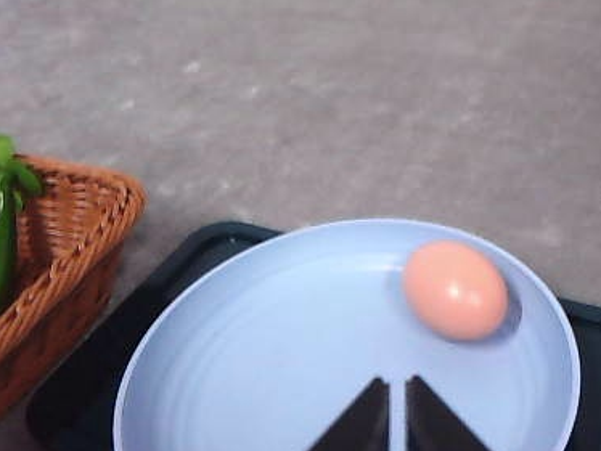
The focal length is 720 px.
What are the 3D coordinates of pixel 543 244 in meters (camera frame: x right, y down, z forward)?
(0.136, 0.011, 0.394)

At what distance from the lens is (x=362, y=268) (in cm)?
38.8

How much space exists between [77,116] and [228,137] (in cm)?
14.3

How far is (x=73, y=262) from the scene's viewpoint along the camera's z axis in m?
0.36

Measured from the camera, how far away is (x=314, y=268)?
1.279 ft

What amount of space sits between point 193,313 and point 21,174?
0.472ft

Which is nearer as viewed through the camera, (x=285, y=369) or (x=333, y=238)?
(x=285, y=369)

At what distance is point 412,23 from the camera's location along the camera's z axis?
2.116ft

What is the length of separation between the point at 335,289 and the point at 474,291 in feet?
0.28

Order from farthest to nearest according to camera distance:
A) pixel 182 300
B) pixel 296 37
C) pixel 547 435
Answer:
pixel 296 37
pixel 182 300
pixel 547 435

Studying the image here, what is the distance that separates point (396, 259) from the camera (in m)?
0.38

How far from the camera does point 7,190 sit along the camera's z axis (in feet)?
1.42

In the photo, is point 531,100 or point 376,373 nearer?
point 376,373

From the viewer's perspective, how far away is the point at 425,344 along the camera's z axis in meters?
0.35

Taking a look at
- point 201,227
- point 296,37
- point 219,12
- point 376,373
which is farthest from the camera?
point 219,12

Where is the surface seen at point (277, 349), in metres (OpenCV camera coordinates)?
(-0.011, 0.061, 0.363)

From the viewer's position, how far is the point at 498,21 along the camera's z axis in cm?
61.9

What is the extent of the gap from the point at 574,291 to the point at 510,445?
10.5 cm

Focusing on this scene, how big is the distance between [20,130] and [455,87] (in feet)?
1.13

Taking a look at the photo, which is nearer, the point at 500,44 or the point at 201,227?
the point at 201,227

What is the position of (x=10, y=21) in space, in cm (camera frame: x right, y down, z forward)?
(-29.8, -21.3, 80.6)

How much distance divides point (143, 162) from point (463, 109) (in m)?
0.23

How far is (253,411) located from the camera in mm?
337
